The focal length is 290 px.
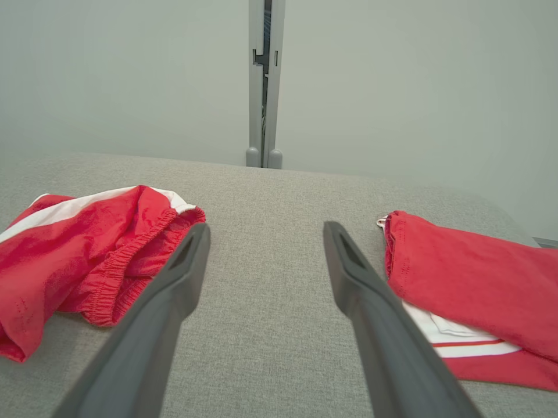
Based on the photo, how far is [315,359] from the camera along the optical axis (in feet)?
0.797

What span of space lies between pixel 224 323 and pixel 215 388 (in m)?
0.053

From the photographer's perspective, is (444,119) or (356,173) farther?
(356,173)

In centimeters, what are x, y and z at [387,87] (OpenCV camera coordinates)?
(26.9, -30.2, 73.0)

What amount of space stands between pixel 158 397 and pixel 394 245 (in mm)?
286

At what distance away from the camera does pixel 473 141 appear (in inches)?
30.86

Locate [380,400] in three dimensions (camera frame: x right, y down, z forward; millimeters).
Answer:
(22, 42, 64)

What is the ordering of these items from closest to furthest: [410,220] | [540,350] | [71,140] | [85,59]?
[540,350], [410,220], [85,59], [71,140]

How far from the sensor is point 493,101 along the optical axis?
2.368 ft

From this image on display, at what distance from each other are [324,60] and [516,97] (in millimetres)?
469

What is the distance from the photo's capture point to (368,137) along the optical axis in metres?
0.811

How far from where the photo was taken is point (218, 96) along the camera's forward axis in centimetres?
77.8

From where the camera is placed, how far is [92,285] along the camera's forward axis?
23.7 cm

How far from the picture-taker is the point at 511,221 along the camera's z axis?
0.463m

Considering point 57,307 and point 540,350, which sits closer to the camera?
point 57,307

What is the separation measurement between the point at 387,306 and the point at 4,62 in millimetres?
1164

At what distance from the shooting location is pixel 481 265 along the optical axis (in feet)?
1.024

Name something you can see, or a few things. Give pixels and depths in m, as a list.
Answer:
- shorts (58, 255): 0.240 m
